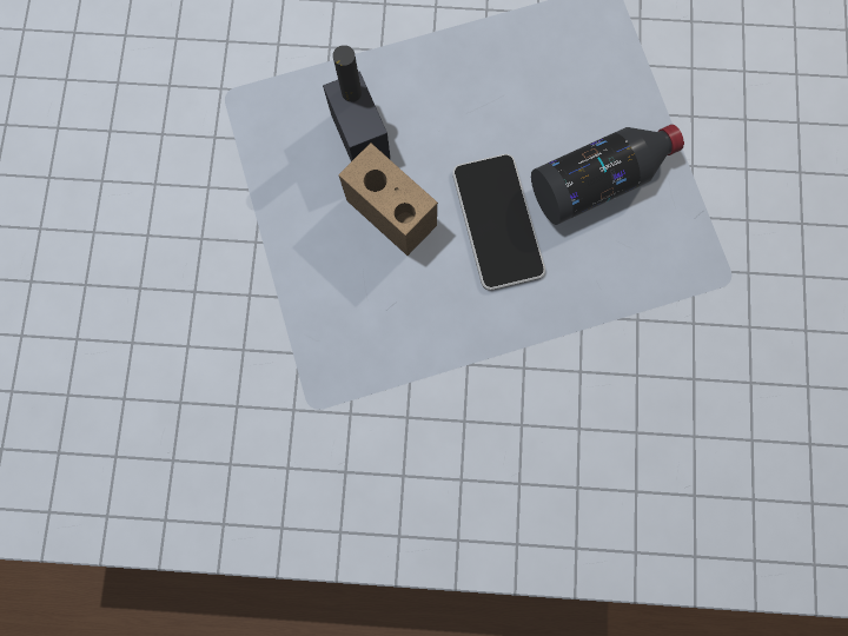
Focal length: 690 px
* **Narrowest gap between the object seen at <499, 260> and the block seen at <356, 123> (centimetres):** 7.1
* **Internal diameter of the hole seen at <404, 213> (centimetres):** 2.1
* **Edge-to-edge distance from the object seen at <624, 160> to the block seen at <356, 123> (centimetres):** 15.4
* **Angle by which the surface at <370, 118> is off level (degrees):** 0
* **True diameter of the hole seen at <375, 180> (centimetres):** 2.3
